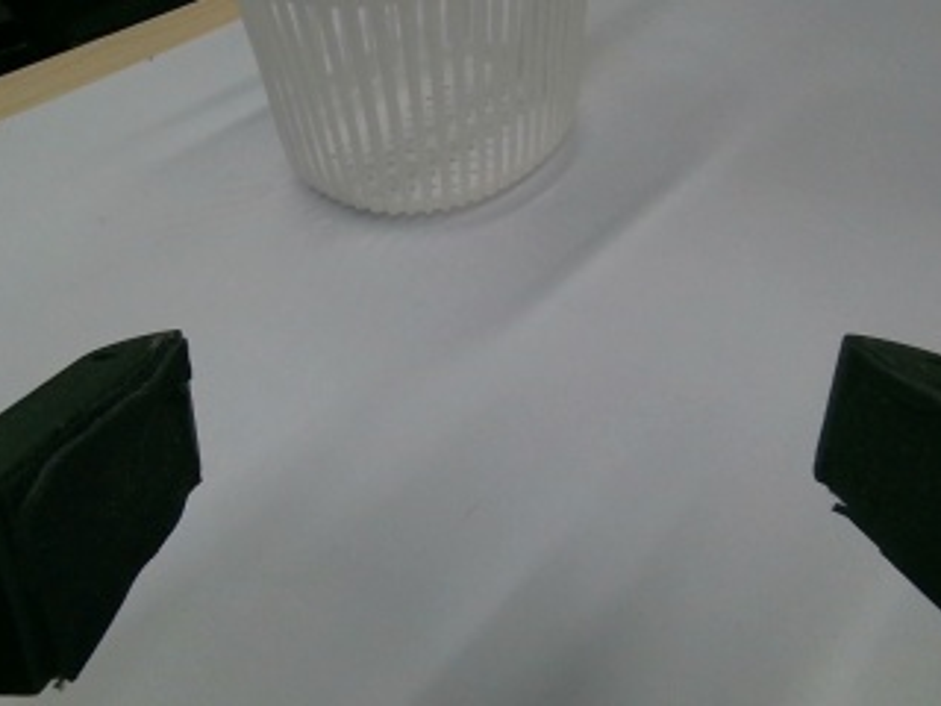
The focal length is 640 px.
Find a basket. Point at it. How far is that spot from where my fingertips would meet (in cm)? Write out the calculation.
Where the fingertips would meet: at (520, 389), depth ~ 11.2 cm
Basket: at (416, 101), depth ~ 19.6 cm
Forward = object depth - fingertip depth = 19.6 - 11.2 = 8.4 cm
Right of the fingertips ~ -2.4 cm
Down from the fingertips ~ -8.4 cm
Total distance = sqrt(forward**2 + right**2 + down**2) = sqrt(8.4**2 + (-2.4)**2 + (-8.4)**2) = 12.1 cm
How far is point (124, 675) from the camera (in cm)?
14.1
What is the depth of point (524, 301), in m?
0.210
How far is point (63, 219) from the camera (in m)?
0.249
